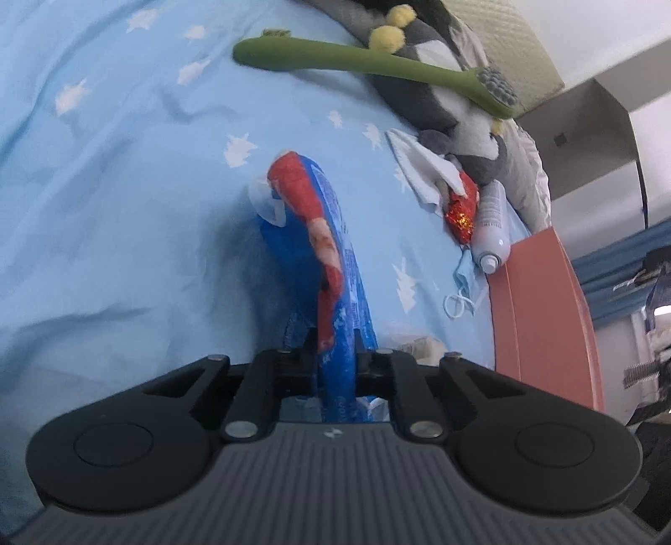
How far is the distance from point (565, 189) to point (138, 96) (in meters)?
2.22

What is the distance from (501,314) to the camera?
1.250 feet

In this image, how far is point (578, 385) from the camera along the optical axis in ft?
0.81

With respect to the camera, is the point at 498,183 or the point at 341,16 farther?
the point at 498,183

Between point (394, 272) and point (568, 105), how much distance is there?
87.32 inches

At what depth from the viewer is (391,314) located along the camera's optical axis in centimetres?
24.0

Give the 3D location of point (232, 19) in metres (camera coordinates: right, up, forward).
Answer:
(-0.110, 0.259, 0.246)

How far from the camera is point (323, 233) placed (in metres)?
0.12

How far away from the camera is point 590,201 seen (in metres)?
1.56

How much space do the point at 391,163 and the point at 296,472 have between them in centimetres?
33.0

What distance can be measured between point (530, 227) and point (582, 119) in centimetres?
169.9

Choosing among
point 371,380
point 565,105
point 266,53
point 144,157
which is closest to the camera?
point 371,380

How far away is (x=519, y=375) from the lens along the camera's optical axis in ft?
1.03

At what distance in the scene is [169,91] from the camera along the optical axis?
0.544ft

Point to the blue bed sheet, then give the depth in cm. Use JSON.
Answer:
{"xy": [126, 189], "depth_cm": 13.4}

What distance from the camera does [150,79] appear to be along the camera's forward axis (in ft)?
0.53

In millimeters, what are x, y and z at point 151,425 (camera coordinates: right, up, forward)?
(-41, -36, 54)

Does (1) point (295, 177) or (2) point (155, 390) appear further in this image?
(1) point (295, 177)
